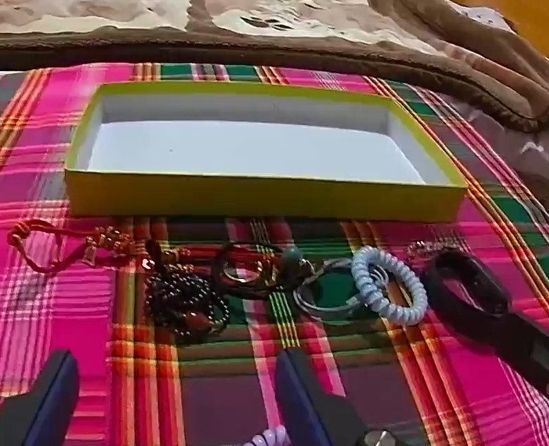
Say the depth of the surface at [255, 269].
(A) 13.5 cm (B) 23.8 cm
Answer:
(B) 23.8 cm
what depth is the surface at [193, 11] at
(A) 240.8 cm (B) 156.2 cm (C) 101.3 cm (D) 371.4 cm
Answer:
(C) 101.3 cm
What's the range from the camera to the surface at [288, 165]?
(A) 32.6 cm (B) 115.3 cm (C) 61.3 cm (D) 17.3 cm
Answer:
(A) 32.6 cm
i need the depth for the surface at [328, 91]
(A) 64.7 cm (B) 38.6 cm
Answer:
(B) 38.6 cm
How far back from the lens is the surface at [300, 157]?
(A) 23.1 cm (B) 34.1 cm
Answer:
(B) 34.1 cm
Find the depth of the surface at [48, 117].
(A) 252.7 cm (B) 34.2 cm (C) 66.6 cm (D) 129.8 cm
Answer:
(B) 34.2 cm
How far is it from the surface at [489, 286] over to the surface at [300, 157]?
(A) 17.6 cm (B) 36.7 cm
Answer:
(A) 17.6 cm
